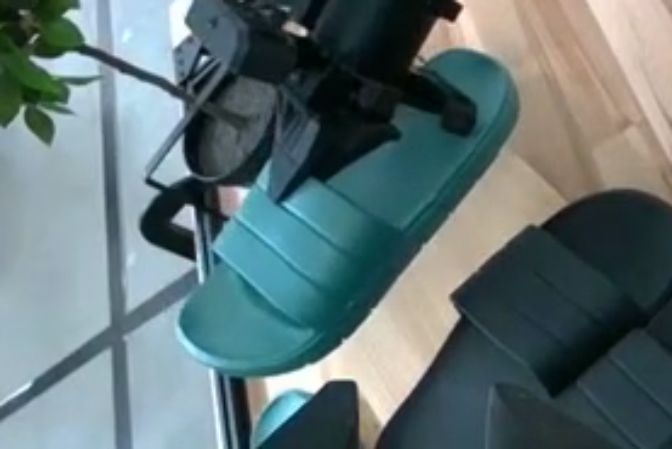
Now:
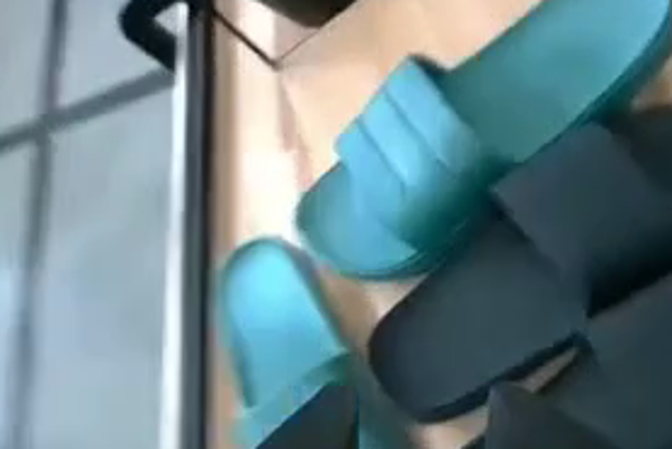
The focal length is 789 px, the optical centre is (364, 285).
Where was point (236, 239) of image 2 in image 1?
[265, 399]
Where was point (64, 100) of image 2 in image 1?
[129, 307]
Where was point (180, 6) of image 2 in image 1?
[188, 208]
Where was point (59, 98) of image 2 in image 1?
[125, 305]
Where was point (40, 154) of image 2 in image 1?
[115, 354]
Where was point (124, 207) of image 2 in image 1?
[199, 390]
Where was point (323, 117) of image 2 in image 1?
hidden
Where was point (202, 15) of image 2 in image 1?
[208, 209]
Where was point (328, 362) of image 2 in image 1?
out of view
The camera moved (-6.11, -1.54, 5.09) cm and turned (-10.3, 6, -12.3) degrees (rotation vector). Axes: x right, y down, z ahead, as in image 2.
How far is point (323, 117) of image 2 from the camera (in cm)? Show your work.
Same point in image 1: hidden, so can't triangulate
Depth by eye ≈ 57.2 cm
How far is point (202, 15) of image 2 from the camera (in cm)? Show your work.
Same point in image 1: (208, 209)
Lens distortion: small
Corrected for the turn = (208, 209) rotated by (10.3, -6, 12.3) degrees = (150, 15)
Parallax in x = 150 - 202 = -52 px
Pixels from centre = 150 - 364 = -214 px
Depth = (focal length × move right - pixels from centre × move ahead) / parallax = (789 × (-6.11) - (-214) × 5.09) / (-52) = (-4820.79 - (-1089.26)) / (-52) = -3731.53 / (-52) = 71.8 cm
